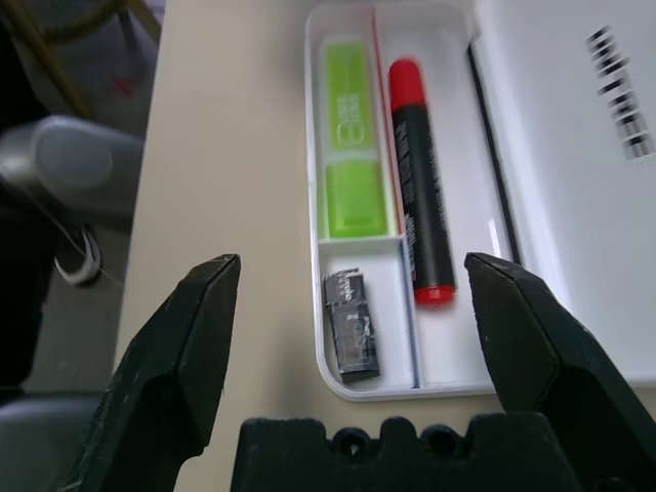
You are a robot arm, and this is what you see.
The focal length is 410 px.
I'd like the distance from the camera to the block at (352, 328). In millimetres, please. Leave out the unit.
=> 154
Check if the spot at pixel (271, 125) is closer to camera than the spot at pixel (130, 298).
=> No.
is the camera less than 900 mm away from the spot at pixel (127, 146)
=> Yes.
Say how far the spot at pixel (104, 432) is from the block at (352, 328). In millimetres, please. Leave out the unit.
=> 100
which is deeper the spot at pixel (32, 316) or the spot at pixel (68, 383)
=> spot at pixel (68, 383)
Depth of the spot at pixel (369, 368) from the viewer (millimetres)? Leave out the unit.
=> 149
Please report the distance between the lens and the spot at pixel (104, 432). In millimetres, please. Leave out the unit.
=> 65
